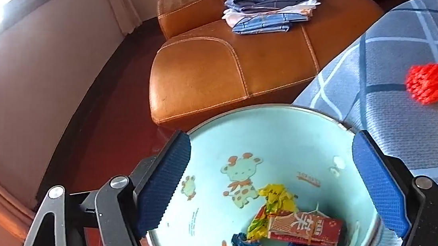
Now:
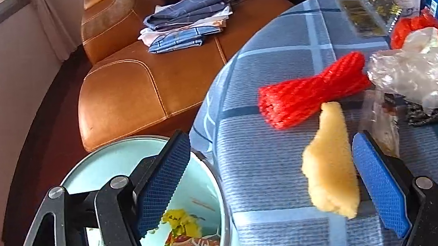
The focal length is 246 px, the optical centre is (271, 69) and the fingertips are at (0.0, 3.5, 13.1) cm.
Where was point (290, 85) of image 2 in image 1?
[435, 67]
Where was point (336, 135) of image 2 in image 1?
out of view
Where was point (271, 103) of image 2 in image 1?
[418, 81]
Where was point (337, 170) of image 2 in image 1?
out of view
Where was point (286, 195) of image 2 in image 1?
[437, 157]
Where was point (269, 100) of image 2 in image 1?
[417, 78]
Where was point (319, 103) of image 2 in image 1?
out of view
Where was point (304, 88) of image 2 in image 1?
out of view
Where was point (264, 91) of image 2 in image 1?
[414, 70]
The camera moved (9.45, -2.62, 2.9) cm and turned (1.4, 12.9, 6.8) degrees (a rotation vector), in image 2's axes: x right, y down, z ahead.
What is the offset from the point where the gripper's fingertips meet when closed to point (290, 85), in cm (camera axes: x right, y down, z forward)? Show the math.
In image 1: (435, 67)
Lens distortion: too large to triangulate
Estimated depth ≈ 20.2 cm
Right of the camera = (x − centre x) × depth ÷ focal length = (290 − 271) × 20.2 ÷ 246 = 1.6 cm
Down from the camera = (y − centre y) × depth ÷ focal length = (85 − 69) × 20.2 ÷ 246 = 1.3 cm
From the fingertips = (right, down, depth) − fingertips = (1.6, 1.3, 20.2) − (0.0, 3.5, 13.1) = (1.6, -2.2, 7.1) cm
Between the fingers? no
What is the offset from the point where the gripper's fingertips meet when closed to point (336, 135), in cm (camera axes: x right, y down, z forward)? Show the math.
In image 1: out of view, so can't triangulate
Estimated depth ≈ 15.8 cm
Right of the camera ≈ 4.4 cm
Down from the camera ≈ 4.5 cm
From the fingertips = (right, down, depth) − fingertips = (4.4, 4.5, 15.8) − (0.0, 3.5, 13.1) = (4.4, 1.0, 2.7) cm
Between the fingers? no
